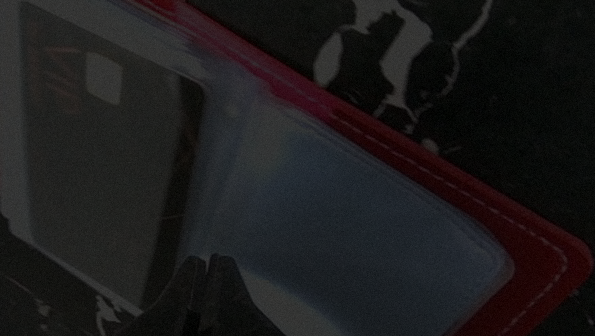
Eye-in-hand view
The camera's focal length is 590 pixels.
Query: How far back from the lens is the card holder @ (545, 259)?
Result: 12.0 cm.
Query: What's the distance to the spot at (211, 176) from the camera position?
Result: 14.1 cm.
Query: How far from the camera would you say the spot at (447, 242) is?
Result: 12.3 cm.
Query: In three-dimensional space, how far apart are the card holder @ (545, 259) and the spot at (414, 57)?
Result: 4.7 cm.
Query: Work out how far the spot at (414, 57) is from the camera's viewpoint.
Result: 11.5 cm.
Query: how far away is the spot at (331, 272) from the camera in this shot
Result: 13.9 cm.
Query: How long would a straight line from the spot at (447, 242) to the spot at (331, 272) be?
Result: 2.9 cm.
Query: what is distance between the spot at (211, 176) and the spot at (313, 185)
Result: 2.6 cm.
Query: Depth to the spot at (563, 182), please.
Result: 11.3 cm.
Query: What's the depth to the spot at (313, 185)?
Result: 13.2 cm.
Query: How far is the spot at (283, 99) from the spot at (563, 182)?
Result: 5.7 cm.
